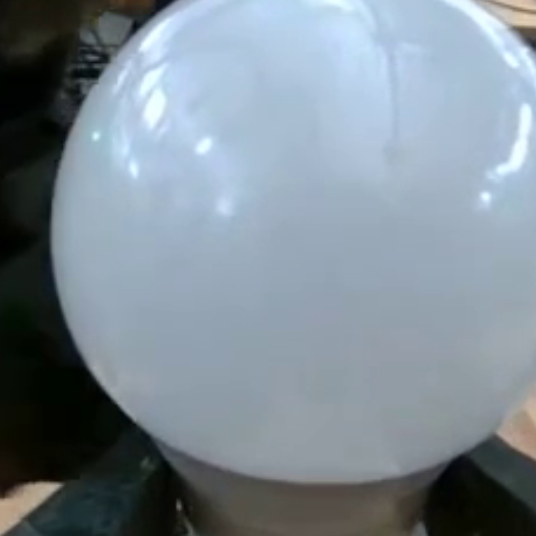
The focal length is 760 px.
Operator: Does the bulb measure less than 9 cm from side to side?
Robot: yep
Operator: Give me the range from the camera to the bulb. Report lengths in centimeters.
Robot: 6.3 cm
